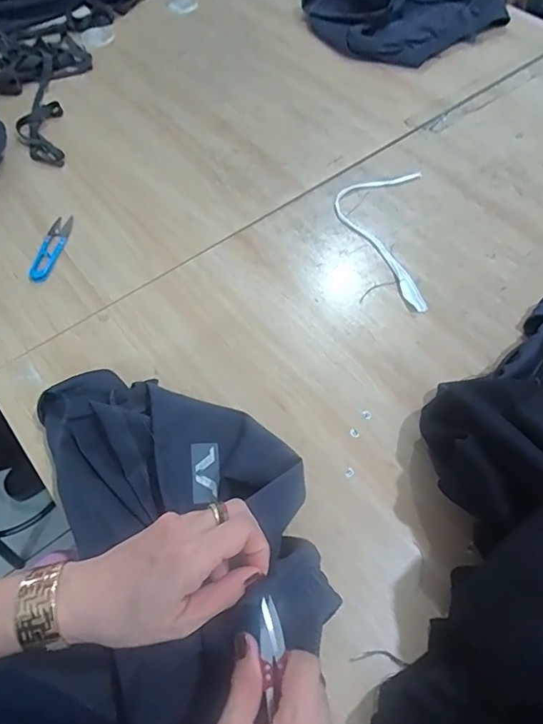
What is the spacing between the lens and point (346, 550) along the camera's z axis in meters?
0.46

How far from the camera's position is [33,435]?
51.3 centimetres

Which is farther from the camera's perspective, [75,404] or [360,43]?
[360,43]

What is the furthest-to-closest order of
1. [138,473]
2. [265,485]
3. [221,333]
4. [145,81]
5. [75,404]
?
[145,81], [221,333], [75,404], [138,473], [265,485]

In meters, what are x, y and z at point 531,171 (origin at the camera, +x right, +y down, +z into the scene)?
(0.389, -0.284, 0.744)

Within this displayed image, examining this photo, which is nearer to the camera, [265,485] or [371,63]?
[265,485]

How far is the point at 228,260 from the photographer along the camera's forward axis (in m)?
0.65

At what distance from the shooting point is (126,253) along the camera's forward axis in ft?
2.19

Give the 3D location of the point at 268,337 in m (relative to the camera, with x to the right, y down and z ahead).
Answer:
(-0.004, -0.029, 0.587)

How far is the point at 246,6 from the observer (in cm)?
99.8

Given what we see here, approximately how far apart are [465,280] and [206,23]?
2.441ft

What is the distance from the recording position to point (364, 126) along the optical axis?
79.6cm

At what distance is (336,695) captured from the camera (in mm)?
393

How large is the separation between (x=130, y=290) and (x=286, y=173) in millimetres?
309

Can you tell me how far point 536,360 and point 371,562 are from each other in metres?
0.28

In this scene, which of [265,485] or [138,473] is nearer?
[265,485]

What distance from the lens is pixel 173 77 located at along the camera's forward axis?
2.789 ft

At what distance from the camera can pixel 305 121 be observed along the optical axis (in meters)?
0.81

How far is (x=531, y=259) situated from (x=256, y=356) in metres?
0.38

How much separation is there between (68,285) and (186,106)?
0.40 meters

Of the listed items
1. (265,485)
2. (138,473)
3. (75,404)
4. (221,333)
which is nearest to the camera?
(265,485)

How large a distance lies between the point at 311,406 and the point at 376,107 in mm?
561

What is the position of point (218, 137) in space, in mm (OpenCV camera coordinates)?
(-84, -358, 792)
